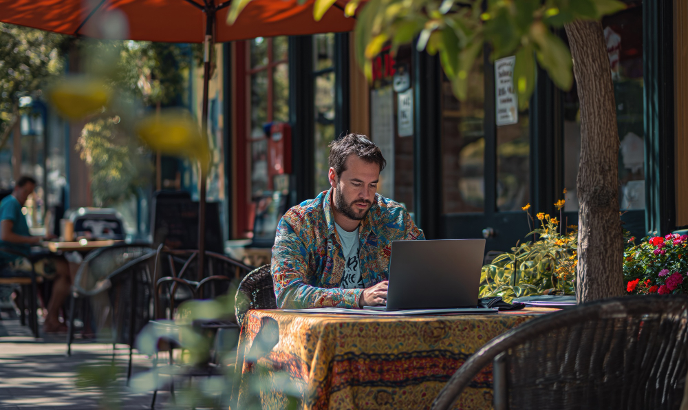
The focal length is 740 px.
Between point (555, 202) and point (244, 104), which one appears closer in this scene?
point (555, 202)

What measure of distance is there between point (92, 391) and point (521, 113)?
499cm

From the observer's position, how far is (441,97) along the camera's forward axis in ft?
19.6

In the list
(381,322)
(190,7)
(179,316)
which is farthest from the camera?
(190,7)

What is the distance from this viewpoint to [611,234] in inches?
88.5

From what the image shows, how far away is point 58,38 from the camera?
1.02m

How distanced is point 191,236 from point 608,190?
628 cm

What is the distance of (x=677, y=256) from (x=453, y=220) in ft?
8.83

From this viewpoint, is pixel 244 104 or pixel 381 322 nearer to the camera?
pixel 381 322

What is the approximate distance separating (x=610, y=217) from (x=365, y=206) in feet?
3.49

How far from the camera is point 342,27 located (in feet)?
15.0

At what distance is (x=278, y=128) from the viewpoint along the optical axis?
791 centimetres

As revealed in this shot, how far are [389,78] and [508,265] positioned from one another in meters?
2.93

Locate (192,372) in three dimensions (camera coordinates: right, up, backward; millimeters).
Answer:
(-140, -155, -687)

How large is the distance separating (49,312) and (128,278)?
9.17ft

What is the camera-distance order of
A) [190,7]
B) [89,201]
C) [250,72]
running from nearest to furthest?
[89,201] < [190,7] < [250,72]

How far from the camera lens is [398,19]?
2.57ft

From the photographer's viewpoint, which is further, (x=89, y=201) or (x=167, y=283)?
(x=167, y=283)

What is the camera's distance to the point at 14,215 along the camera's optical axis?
8008mm

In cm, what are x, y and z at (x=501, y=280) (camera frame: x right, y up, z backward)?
(83, -40, -393)

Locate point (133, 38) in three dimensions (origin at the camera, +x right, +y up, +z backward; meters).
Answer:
(-0.16, 0.13, -0.57)

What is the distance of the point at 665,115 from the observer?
13.0ft

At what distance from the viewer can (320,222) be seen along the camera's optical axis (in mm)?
3002
